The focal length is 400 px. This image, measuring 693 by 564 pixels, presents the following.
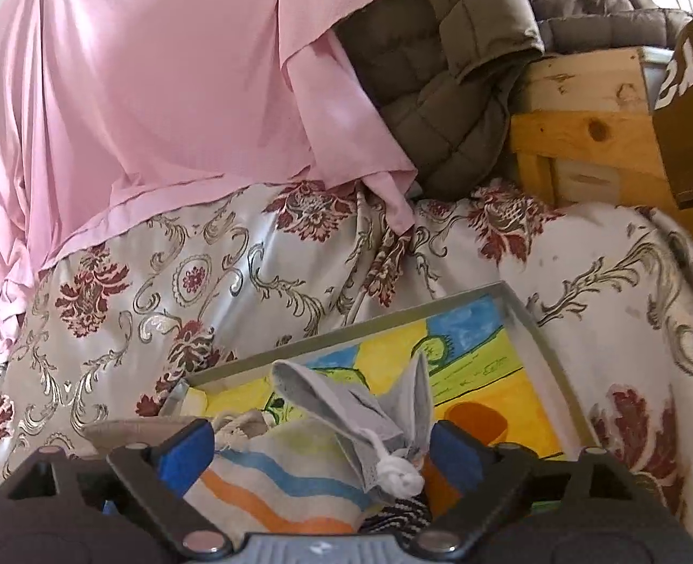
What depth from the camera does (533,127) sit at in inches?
17.74

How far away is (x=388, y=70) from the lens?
57.0 centimetres

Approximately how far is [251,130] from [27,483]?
34.12 inches

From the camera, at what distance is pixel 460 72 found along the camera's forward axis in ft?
1.459

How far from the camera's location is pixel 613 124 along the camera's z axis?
31.5 cm

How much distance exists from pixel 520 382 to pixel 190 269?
433 millimetres

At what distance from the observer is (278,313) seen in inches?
17.98

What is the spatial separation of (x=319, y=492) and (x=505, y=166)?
51.2 cm

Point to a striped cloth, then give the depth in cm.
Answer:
(273,485), 17.8 cm

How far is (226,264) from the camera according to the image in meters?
0.489

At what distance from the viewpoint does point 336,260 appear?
0.492 m

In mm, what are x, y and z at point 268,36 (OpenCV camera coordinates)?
(-167, -566, 778)

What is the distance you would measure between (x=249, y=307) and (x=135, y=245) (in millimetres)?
261

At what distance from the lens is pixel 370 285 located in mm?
478

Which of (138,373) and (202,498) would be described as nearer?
(202,498)

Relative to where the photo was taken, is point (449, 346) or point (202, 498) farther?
point (449, 346)

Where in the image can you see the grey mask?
(361, 411)

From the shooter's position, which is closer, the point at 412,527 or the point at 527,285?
the point at 412,527

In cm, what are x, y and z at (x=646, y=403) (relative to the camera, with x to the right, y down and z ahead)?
(17.7, 6.3, 17.7)
